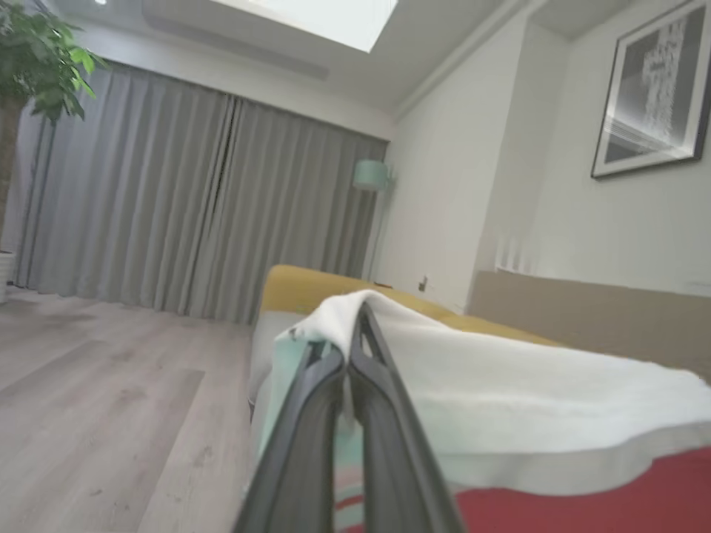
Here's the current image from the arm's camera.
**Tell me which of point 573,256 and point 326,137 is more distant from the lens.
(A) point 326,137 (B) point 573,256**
A

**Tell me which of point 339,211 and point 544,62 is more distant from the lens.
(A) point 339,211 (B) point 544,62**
A

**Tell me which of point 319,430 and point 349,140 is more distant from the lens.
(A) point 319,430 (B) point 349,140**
B

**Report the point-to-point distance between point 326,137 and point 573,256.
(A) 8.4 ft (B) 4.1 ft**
A

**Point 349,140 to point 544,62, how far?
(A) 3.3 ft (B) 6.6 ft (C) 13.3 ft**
B

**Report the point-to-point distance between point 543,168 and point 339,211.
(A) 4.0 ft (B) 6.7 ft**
B

